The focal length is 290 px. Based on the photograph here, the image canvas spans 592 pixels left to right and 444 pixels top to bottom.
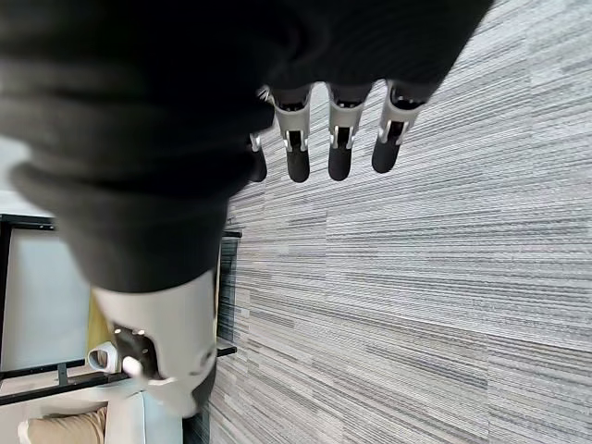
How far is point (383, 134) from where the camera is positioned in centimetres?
14.9

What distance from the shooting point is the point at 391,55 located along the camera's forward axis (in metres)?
0.063

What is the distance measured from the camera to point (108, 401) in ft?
4.640

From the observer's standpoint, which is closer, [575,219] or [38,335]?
[575,219]

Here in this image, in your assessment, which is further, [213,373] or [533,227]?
[533,227]

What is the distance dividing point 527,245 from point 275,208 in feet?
2.609

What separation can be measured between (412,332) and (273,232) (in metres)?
0.626

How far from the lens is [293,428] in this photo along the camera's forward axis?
0.966 meters

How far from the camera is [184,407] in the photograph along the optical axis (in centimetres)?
8.3

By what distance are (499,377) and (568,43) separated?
61.6cm

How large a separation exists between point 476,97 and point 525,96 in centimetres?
8.8

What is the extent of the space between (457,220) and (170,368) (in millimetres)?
692

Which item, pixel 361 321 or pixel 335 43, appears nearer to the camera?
pixel 335 43

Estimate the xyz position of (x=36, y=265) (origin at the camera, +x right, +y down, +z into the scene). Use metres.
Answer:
(-0.923, 0.120, 1.091)

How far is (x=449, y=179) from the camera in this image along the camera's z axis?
64.4 cm

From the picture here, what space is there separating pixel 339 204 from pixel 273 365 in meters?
0.646

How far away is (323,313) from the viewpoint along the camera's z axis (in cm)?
91.0

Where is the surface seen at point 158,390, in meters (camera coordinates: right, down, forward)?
(-0.030, 0.039, 0.072)

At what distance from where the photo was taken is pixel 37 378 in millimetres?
1036

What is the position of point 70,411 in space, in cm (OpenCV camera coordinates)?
(-107.8, 90.7, 147.1)

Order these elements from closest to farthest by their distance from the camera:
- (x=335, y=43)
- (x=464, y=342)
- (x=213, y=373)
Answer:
(x=335, y=43)
(x=213, y=373)
(x=464, y=342)

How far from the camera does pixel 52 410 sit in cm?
143.2

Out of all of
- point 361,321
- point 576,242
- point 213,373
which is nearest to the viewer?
point 213,373
